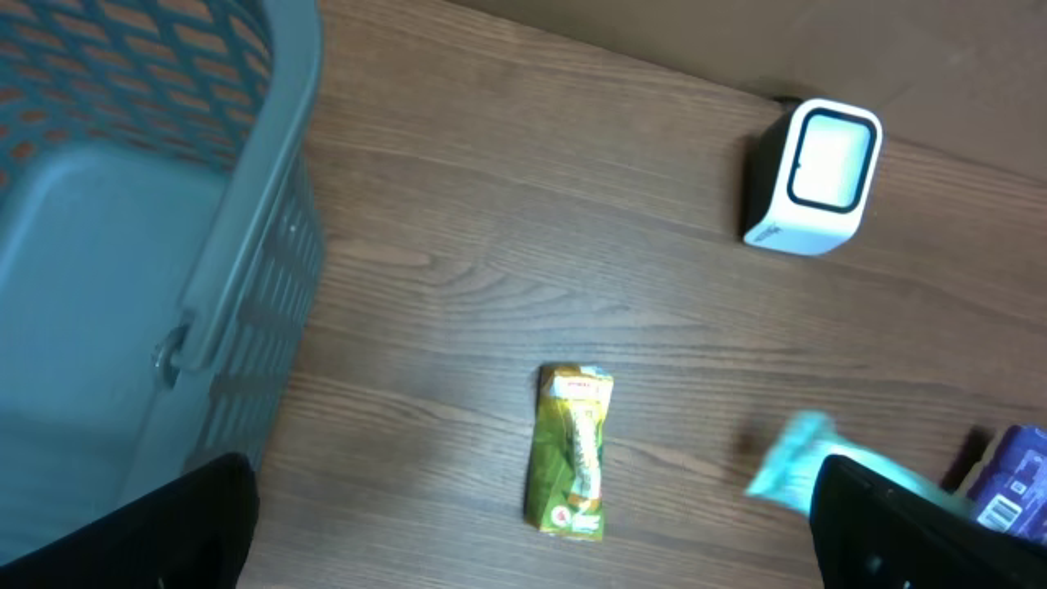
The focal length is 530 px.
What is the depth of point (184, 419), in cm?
19.8
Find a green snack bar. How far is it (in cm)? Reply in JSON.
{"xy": [565, 476], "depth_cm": 42.1}
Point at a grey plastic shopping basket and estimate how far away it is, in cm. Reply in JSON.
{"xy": [161, 239], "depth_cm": 42.3}
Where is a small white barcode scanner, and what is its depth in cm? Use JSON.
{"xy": [812, 157], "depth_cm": 46.5}
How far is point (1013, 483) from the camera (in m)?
0.466
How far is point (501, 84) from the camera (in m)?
0.511
